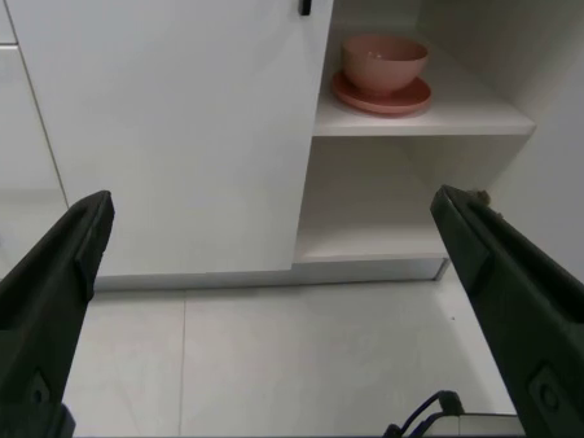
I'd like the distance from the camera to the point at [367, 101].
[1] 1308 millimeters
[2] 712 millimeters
[2]
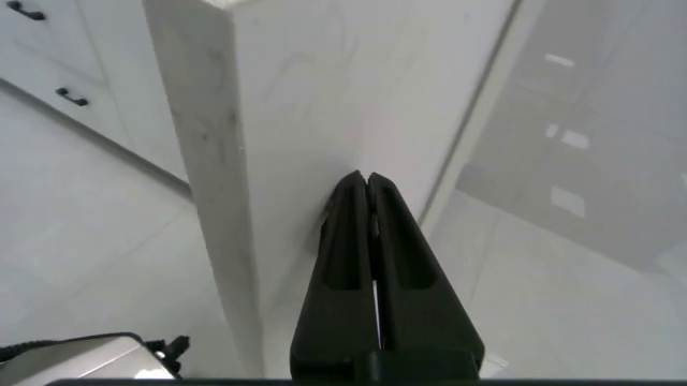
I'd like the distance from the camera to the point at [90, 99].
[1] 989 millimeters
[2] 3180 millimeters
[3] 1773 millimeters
[1]
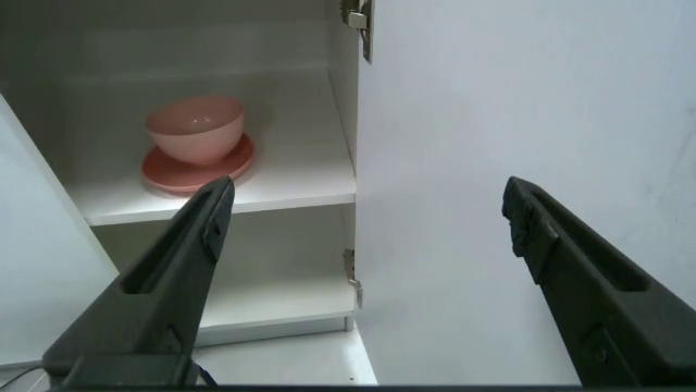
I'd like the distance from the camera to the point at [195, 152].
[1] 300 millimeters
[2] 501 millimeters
[2]
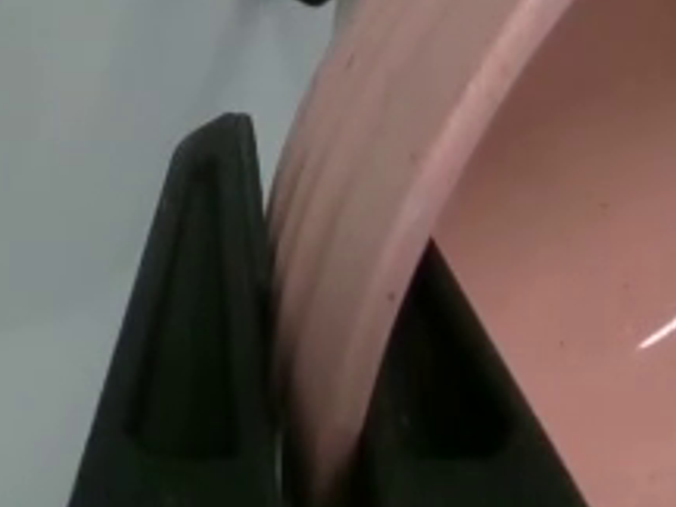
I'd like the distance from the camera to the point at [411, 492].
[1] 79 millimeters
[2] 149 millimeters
[1]
